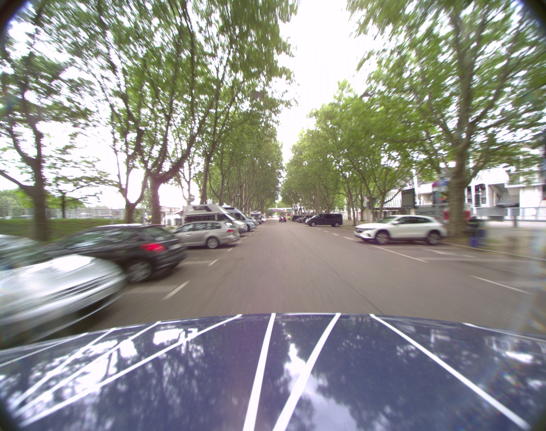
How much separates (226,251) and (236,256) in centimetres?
152

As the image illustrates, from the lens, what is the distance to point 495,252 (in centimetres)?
869

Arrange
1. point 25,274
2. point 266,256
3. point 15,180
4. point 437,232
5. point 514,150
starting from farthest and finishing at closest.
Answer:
point 514,150 > point 15,180 > point 437,232 > point 266,256 > point 25,274

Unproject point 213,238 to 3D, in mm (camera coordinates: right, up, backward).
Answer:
(-2992, -1029, -9390)

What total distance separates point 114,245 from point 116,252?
0.38 m

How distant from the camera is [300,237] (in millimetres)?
13779

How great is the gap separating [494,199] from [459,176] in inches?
3746

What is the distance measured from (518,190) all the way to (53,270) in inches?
4124

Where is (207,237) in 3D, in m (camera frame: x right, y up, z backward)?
(-3.27, -0.99, -9.45)

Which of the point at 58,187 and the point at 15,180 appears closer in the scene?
the point at 15,180

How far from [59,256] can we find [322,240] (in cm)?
1147

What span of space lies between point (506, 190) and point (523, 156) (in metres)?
87.2

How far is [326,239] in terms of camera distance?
12781mm

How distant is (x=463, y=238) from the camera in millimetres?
11276

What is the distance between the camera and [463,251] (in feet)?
29.2

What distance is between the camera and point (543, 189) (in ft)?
27.2

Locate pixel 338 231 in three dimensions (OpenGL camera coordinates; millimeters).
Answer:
(6828, -1423, -20304)

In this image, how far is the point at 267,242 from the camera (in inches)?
468

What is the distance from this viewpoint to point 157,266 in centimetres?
468

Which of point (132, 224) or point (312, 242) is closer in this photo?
point (312, 242)

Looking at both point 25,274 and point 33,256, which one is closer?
point 25,274

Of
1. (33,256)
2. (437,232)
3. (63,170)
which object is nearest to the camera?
(33,256)

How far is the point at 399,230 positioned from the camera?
32.4 feet
